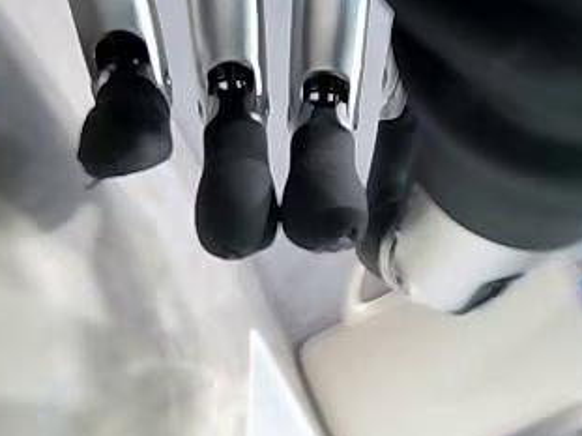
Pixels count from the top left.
depth of point (494,29)
=> 6.4 centimetres
Find the depth of point (53,362).
=> 12.6 centimetres
Please tell me the depth of point (272,234) as seen from the camera.
=> 13.6 centimetres
Checking: how far is point (410,131) from point (124,276)?
=> 9.1 centimetres
Depth of point (378,150) from the viewer?
=> 12.9 centimetres
Guess how far point (124,276) is from the lens.
=> 16.3 centimetres
